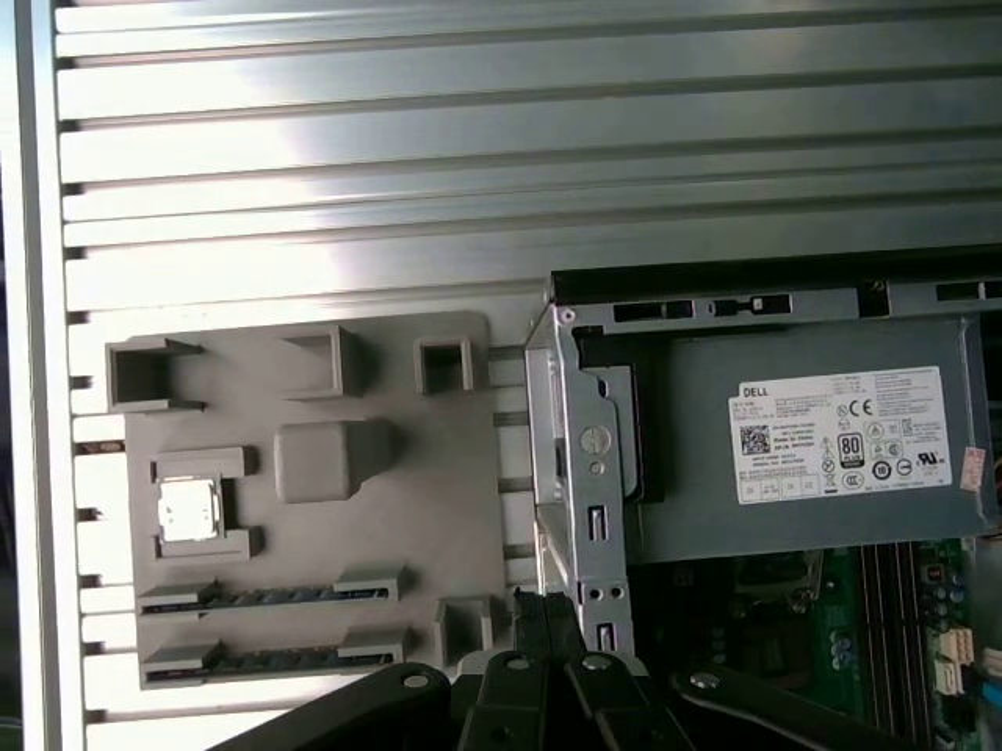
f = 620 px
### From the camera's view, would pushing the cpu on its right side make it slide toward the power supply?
no

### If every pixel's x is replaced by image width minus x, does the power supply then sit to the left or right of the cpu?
left

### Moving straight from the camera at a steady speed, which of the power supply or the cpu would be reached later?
the cpu

